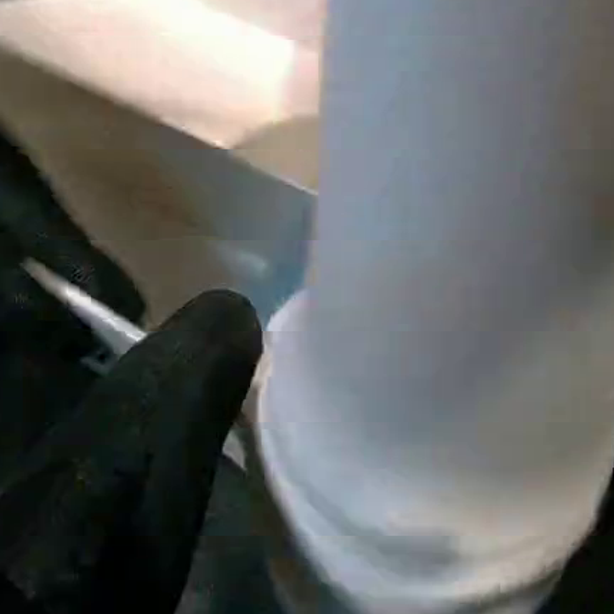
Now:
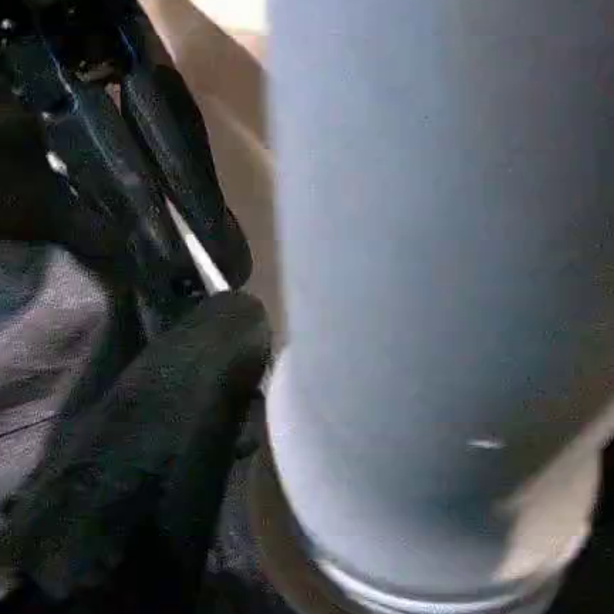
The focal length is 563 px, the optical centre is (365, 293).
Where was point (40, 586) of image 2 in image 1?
on the gripper
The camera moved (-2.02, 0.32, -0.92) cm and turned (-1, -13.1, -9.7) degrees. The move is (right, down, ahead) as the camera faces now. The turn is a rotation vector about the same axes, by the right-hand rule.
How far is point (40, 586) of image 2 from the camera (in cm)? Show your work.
In image 1: it moves with the camera, so can't triangulate
Estimated depth ≈ 5.3 cm
